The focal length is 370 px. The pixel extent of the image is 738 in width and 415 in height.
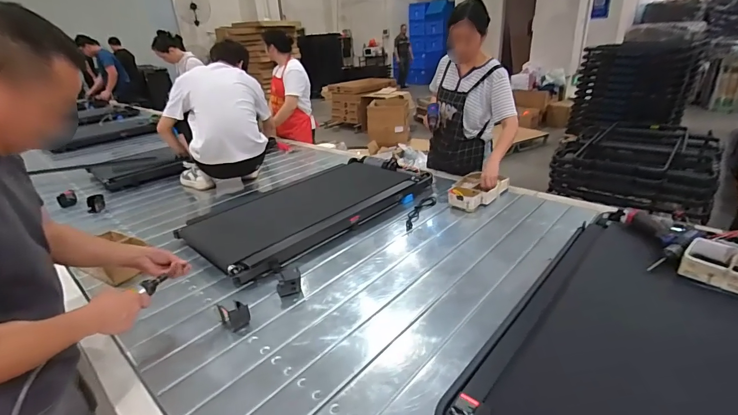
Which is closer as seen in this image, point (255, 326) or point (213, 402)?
point (213, 402)

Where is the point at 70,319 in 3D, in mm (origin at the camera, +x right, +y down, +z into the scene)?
(-567, 213, 707)

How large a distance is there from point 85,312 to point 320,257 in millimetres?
695

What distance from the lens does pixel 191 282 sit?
4.016ft

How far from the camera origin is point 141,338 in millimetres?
1020

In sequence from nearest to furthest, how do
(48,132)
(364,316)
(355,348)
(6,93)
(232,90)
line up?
(6,93) → (48,132) → (355,348) → (364,316) → (232,90)

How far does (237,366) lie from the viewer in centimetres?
90.4

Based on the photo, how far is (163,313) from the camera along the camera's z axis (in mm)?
1092

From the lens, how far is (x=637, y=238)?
1.09 metres

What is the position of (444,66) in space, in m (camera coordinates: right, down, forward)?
(0.405, -0.750, 1.983)

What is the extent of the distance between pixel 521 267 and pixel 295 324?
0.73 metres

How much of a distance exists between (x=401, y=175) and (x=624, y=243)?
3.172 feet

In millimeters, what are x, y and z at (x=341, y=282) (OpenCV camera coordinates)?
(-90, 247, 1227)

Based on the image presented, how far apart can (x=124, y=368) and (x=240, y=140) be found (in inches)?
49.59

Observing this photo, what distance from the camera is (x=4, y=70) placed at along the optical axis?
603 mm

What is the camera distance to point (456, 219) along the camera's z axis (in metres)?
1.56

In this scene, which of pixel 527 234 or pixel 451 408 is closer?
pixel 451 408

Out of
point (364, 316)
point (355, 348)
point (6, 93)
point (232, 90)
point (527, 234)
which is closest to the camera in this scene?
point (6, 93)

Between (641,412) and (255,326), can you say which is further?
(255,326)

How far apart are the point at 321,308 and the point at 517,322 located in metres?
0.54

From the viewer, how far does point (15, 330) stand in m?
0.62

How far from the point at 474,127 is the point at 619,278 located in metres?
1.11

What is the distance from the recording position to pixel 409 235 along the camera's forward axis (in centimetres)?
146.8
